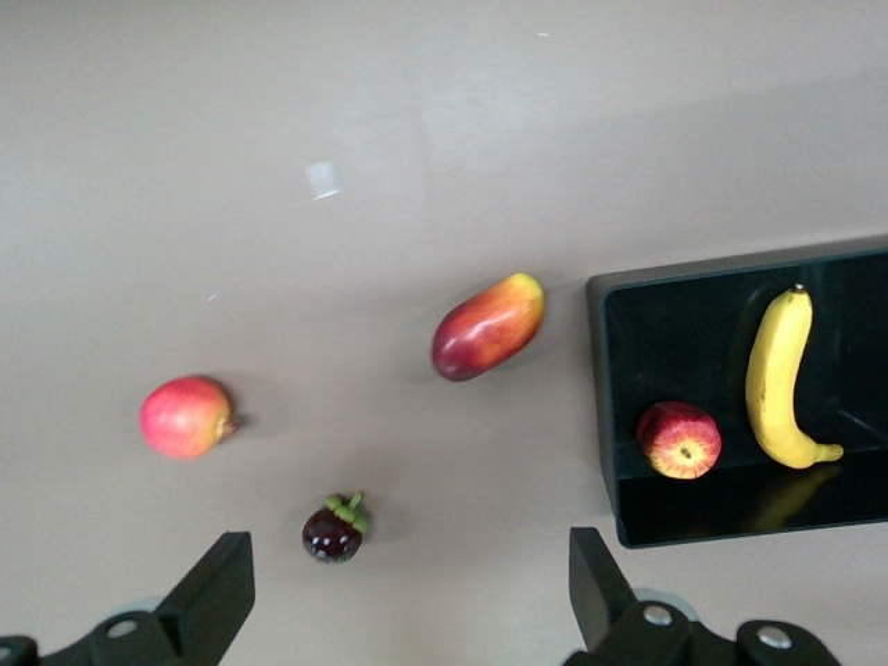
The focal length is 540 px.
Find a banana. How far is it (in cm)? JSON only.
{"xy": [781, 378], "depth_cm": 49.8}
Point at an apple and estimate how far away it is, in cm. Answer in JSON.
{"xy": [679, 440], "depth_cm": 48.8}
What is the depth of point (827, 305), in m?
0.513
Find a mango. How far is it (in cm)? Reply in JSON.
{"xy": [486, 326], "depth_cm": 47.0}
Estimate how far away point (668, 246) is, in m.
0.502
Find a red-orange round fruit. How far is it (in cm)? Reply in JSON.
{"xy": [185, 415], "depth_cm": 49.6}
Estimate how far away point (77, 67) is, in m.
0.475
